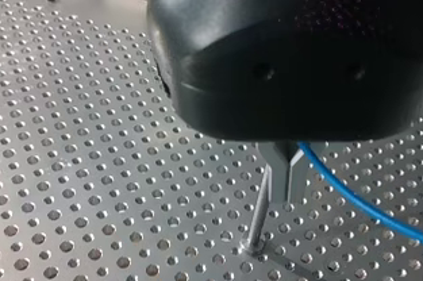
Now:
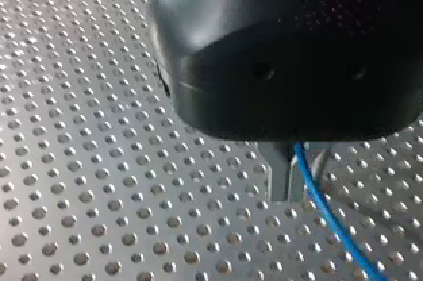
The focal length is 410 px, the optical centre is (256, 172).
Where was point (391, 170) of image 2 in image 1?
[326, 227]
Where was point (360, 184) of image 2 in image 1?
[296, 242]
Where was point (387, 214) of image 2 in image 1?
[320, 272]
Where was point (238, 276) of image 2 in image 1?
out of view
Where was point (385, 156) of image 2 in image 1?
[322, 212]
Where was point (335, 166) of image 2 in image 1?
[274, 224]
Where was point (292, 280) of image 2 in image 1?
out of view
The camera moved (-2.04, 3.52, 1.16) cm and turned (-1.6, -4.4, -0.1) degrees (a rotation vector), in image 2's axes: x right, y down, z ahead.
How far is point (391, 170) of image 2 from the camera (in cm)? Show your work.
Same point in image 1: (326, 227)
Lens distortion: small
With the camera's turn undone = (326, 227) rotated by (1.6, 4.4, 0.1) degrees = (359, 216)
Parallax in y = 216 − 170 = 46 px
Pixels from centre = 216 − 172 = 44 px
Depth = (focal length × move down − pixels from centre × move ahead) / parallax = (410 × 3.52 − 44 × 1.16) / 46 = (1443.2 − 51.04) / 46 = 1392.16 / 46 = 30.3 cm
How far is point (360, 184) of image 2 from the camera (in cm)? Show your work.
Same point in image 1: (296, 242)
Lens distortion: small
With the camera's turn undone = (296, 242) rotated by (1.6, 4.4, 0.1) degrees = (328, 231)
Parallax in y = 231 − 184 = 47 px
Pixels from centre = 231 − 172 = 59 px
Depth = (focal length × move down − pixels from centre × move ahead) / parallax = (410 × 3.52 − 59 × 1.16) / 47 = (1443.2 − 68.44) / 47 = 1374.76 / 47 = 29.3 cm
